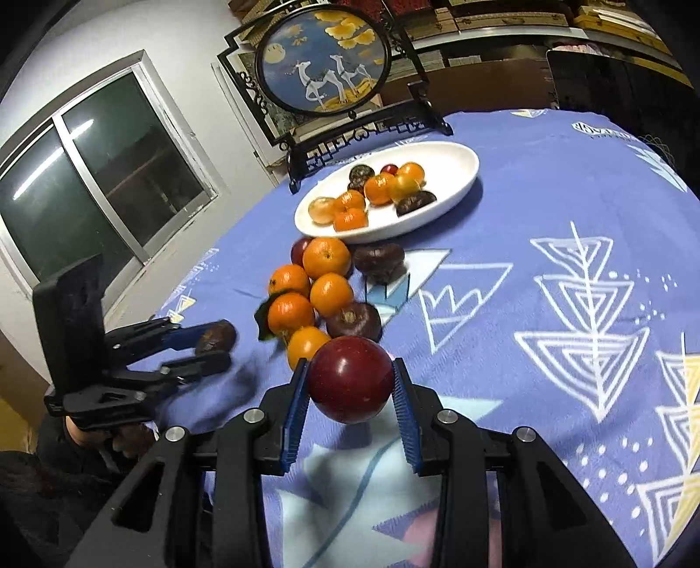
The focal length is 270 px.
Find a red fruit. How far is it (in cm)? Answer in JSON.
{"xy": [351, 373], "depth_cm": 10.1}
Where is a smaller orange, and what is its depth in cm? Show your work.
Position in the image: (331, 292)
Endpoints: (313, 306), (347, 280)
Span in pixels = sqrt((347 - 313)^2 + (306 - 280)^2) = 43 px
Real span ≈ 3.5 cm
Distance from the camera = focal length * real span / span in pixels = 270 * 3.5 / 43 = 22.0 cm
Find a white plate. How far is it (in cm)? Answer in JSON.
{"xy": [450, 164], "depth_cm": 32.8}
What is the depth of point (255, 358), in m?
0.239
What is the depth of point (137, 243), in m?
1.013
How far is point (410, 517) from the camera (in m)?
0.099
